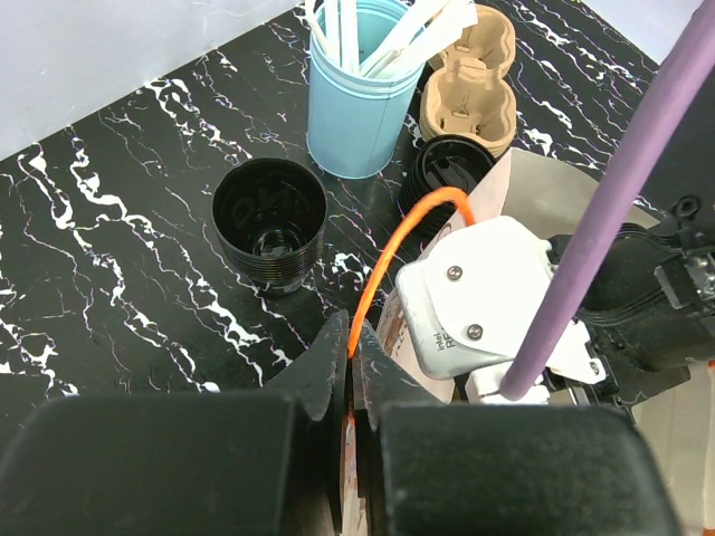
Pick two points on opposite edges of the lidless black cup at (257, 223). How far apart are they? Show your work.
Actual span ≈ 8.9 cm
Edges: (213, 219), (321, 231)
Apparent span = √((321 - 213)² + (231 - 219)²) = 109 px
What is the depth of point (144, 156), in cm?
48.2
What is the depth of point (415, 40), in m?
0.364
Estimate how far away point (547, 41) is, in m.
0.628
